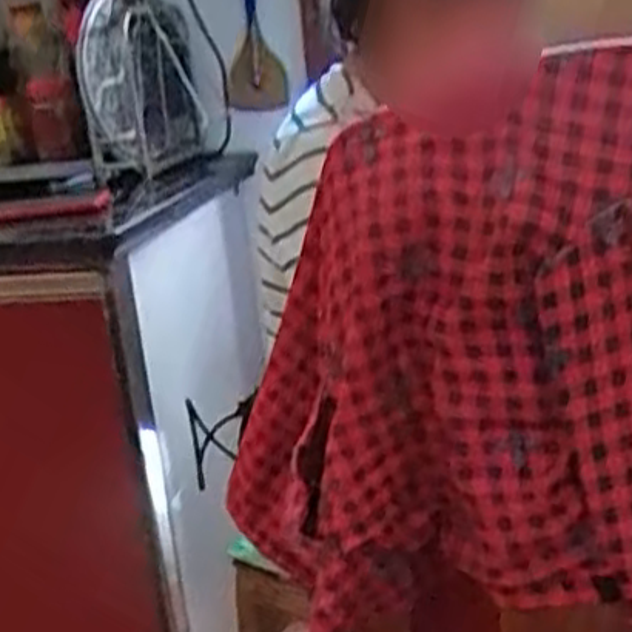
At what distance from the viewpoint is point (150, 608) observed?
154.0 cm

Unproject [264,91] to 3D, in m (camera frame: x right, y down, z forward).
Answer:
(-0.086, -0.362, 1.712)

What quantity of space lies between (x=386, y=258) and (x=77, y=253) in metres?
0.573

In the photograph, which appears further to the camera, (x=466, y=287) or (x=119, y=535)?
(x=119, y=535)

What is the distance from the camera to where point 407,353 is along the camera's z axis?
801mm

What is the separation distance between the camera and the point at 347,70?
125.2cm

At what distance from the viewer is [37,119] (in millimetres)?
1564

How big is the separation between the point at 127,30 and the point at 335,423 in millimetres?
936

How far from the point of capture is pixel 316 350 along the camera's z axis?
0.864 metres

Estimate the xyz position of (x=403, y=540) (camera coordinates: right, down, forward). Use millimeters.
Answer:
(68, 176, 806)

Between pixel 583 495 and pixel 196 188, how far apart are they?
1097mm

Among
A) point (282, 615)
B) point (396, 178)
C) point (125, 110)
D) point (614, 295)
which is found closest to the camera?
point (614, 295)

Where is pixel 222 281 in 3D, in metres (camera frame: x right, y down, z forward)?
(-0.155, -0.057, 1.709)

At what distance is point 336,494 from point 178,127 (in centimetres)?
105.7

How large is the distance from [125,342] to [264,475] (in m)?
0.419

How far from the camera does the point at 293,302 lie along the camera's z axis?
886 millimetres

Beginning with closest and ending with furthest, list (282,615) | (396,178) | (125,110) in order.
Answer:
(396,178)
(282,615)
(125,110)

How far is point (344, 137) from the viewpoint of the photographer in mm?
827

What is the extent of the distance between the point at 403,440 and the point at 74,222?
2.077ft

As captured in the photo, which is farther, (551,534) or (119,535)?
(119,535)

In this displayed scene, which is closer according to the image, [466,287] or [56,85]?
[466,287]

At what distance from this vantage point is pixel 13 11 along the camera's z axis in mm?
1659

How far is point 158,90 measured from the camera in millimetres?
1638
